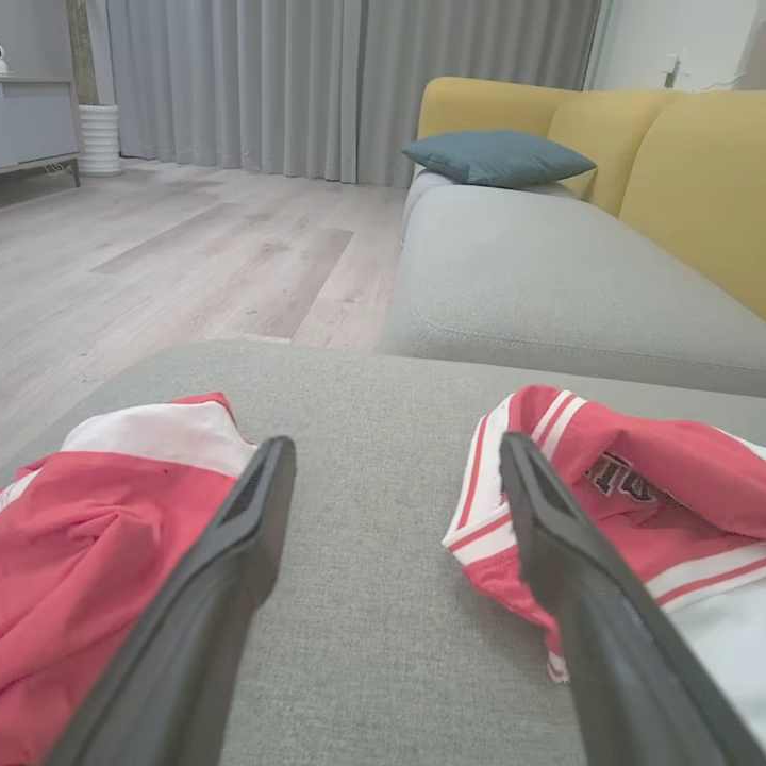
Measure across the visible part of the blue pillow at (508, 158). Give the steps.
True size ~ 64.6 cm
Edge pixels: (404, 148), (595, 167)
Apparent size = sqrt((595 - 404)**2 + (167 - 148)**2) = 192 px
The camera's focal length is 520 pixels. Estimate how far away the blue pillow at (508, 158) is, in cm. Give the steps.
Depth = focal length * true size / apparent size = 520 * 64.6 / 192 = 175.0 cm
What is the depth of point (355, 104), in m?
3.339
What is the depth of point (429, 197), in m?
1.420
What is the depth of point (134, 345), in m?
1.232
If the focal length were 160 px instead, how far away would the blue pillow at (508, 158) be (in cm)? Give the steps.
Depth = focal length * true size / apparent size = 160 * 64.6 / 192 = 53.8 cm
